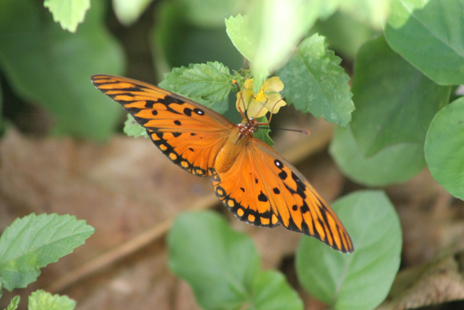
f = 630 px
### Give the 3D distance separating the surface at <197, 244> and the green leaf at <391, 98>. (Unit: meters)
0.075m

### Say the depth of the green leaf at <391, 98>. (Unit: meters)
0.166m

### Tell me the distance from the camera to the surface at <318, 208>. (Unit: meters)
0.141m

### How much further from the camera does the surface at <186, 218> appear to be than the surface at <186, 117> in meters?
0.049m

